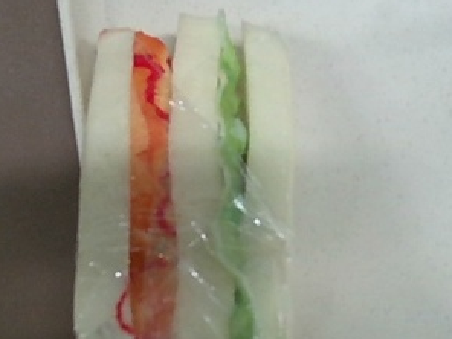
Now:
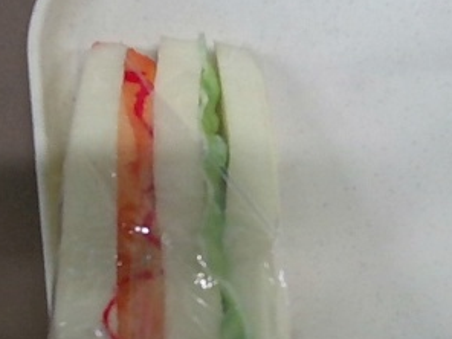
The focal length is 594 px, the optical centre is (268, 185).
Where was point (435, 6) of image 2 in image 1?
out of view
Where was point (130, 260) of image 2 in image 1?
moved
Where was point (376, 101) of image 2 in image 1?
[404, 30]
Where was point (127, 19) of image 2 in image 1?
out of view
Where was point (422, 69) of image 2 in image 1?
out of view
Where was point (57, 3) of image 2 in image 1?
out of view
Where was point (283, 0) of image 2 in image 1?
out of view
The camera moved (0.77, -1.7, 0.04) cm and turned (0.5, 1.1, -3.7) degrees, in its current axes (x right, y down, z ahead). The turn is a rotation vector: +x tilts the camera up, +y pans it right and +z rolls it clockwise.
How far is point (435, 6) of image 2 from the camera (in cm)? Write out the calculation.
In image 1: out of view, so can't triangulate
Depth ~ 17.4 cm
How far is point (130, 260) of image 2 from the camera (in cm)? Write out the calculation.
In image 1: it moved, so can't triangulate
Depth ~ 12.6 cm
